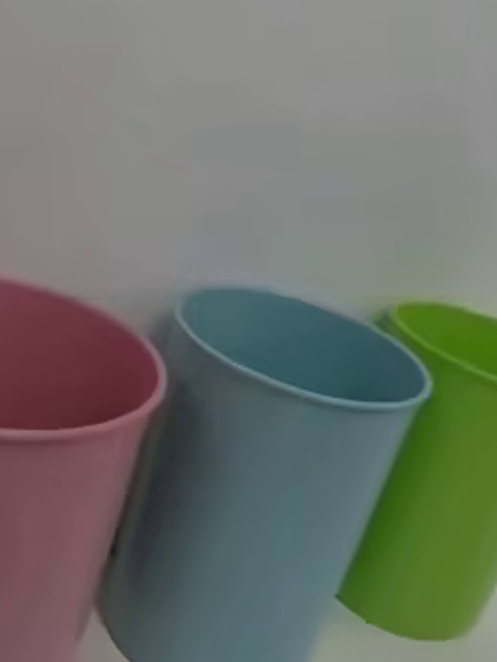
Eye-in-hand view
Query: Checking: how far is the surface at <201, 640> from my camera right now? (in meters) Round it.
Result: 0.49
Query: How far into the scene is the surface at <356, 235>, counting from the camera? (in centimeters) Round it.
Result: 58
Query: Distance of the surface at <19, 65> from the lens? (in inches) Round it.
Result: 16
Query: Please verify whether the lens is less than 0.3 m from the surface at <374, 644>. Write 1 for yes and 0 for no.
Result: 0
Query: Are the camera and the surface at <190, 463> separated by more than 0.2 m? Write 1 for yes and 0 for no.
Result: 1
